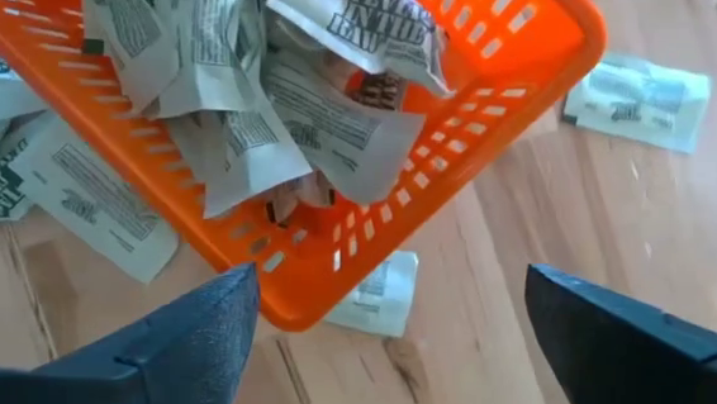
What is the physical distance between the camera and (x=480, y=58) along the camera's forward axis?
158 mm

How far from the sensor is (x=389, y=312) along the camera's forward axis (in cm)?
16.4

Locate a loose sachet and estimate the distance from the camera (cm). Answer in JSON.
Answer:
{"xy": [378, 290], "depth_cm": 16.4}

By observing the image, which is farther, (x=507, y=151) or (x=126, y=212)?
(x=507, y=151)

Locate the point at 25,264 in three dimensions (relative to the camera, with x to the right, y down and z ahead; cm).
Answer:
(-12.7, 2.4, 15.5)

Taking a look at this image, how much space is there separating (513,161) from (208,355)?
0.466 ft

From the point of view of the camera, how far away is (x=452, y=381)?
0.168 metres

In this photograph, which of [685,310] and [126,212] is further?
[685,310]

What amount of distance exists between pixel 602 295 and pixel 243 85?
0.352 ft

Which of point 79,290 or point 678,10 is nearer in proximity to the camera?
point 79,290

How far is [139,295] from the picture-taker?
6.23 inches

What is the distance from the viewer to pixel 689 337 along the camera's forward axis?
6.6cm

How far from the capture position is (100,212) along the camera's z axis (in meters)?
0.150

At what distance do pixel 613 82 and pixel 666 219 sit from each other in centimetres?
6.4

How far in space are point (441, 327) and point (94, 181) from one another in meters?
0.144

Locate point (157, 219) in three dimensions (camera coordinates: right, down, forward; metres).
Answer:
(-0.077, 0.007, 0.157)

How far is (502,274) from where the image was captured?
0.171 metres

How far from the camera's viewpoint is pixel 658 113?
0.179 m
